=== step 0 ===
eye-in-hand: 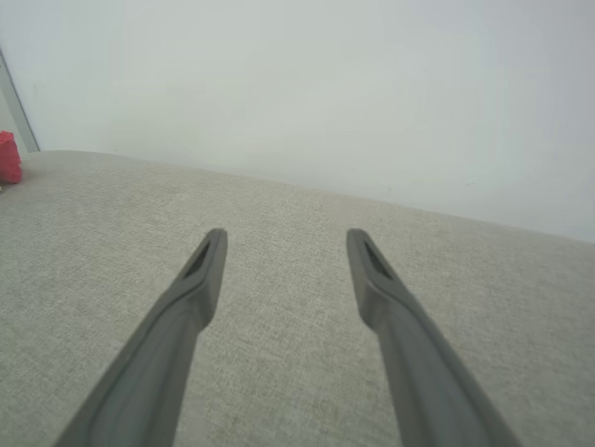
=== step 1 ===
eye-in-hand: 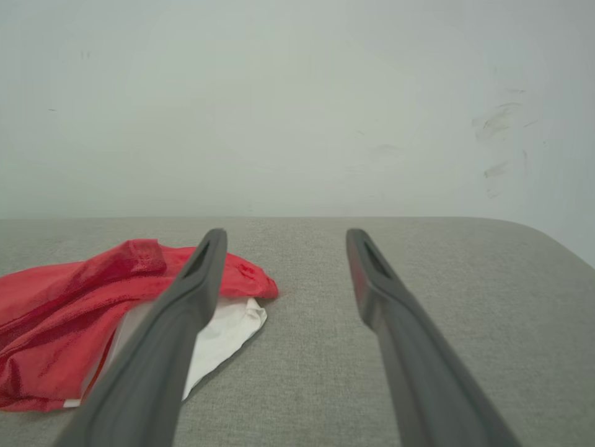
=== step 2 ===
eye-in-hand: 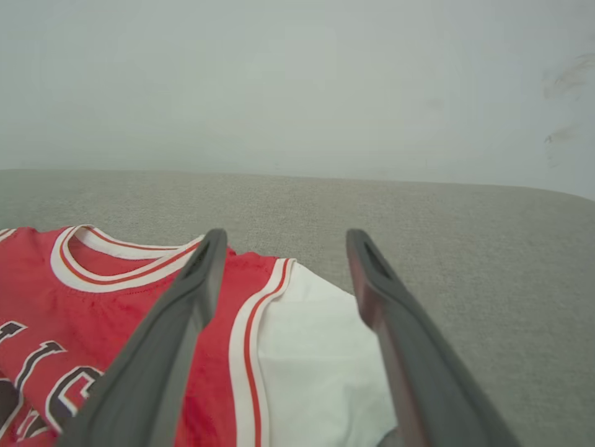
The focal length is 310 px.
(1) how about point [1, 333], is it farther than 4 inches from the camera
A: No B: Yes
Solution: B
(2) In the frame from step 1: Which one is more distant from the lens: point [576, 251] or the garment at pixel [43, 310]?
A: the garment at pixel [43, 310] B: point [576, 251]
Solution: B
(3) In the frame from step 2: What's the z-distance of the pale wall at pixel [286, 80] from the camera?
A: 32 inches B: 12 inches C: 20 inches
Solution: C
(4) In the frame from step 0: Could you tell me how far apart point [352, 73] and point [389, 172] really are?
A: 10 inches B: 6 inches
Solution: B
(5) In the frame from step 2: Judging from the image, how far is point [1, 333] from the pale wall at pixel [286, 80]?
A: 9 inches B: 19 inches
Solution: B
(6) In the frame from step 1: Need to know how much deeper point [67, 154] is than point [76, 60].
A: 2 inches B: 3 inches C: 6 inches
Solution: B
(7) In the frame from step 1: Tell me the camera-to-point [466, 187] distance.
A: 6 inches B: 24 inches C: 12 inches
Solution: B
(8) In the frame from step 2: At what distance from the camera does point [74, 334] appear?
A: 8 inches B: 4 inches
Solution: A
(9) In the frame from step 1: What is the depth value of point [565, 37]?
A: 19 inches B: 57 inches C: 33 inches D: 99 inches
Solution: A
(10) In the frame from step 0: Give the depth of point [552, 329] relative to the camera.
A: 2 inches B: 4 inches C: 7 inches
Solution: C
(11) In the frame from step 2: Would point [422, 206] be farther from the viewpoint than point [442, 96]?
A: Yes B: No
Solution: B
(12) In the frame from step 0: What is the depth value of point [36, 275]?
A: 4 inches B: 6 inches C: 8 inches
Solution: C
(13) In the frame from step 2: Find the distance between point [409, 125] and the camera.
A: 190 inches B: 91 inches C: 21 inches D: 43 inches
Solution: C
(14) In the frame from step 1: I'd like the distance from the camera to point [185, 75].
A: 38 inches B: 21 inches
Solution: B
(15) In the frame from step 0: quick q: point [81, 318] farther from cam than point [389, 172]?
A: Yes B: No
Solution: B
